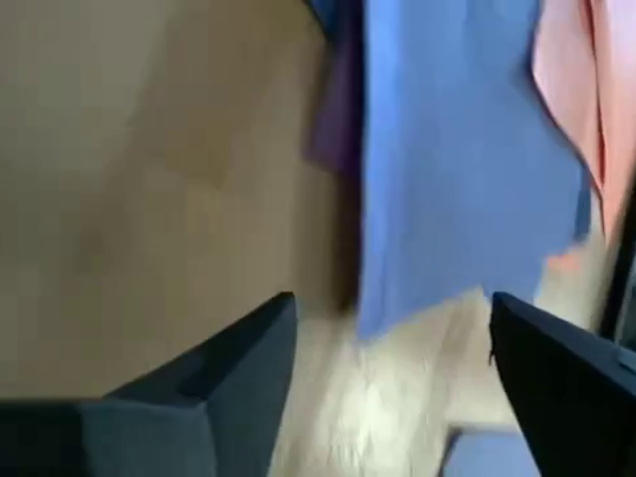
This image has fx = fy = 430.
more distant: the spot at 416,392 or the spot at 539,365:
The spot at 416,392.
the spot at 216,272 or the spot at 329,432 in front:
The spot at 216,272.
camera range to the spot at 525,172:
24.9 cm.
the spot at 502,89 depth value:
21.1 cm.
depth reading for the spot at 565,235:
32.8 cm.
